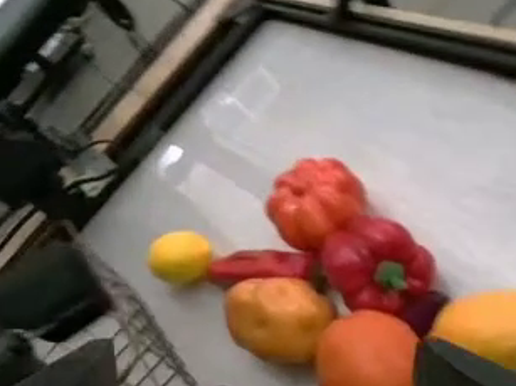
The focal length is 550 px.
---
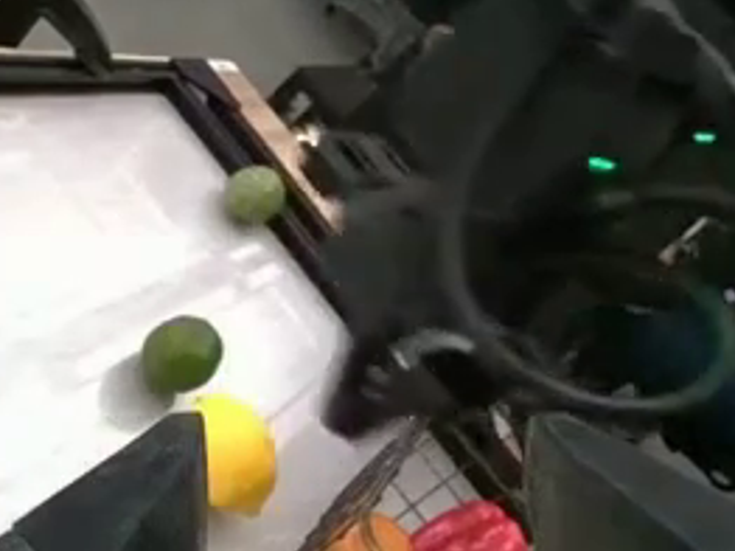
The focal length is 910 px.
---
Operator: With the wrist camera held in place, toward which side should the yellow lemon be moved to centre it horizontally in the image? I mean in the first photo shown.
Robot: Right.
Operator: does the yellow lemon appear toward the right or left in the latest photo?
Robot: Left.
